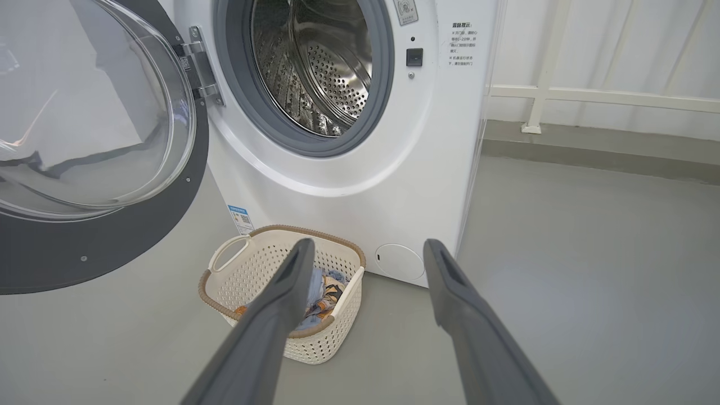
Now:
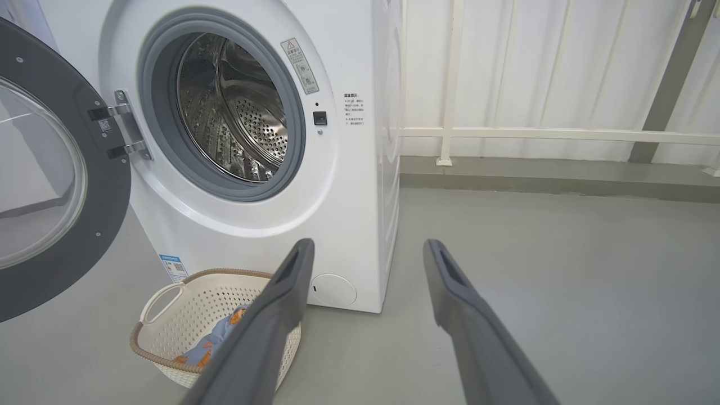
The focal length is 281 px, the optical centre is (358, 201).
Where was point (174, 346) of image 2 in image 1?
[238, 296]
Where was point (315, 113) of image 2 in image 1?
[408, 51]
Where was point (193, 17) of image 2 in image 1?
out of view
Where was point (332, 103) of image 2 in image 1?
[433, 37]
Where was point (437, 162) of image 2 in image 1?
[523, 128]
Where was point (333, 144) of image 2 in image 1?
[426, 91]
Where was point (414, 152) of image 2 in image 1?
[494, 116]
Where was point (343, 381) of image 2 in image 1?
[407, 358]
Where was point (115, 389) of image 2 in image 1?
[185, 328]
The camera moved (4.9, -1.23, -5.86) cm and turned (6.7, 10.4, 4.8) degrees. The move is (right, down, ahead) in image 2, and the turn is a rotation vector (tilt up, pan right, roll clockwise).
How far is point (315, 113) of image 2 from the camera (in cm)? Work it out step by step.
Same point in image 1: (408, 51)
Lens distortion: small
With the camera's turn undone = (408, 51) rotated by (-6.7, -10.4, -4.8) degrees = (345, 91)
Disparity in x = 345 - 315 = 30 px
Pixels from centre = 345 - 358 = -13 px
Depth = (focal length * move right - pixels from centre * move ahead) / disparity = (281 * 4.9 - (-13) * (-5.86)) / 30 = (1376.9 - 76.18) / 30 = 1300.72 / 30 = 43.4 cm
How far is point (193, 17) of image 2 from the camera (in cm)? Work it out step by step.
Same point in image 1: out of view, so can't triangulate
Estimated depth ≈ 39.7 cm
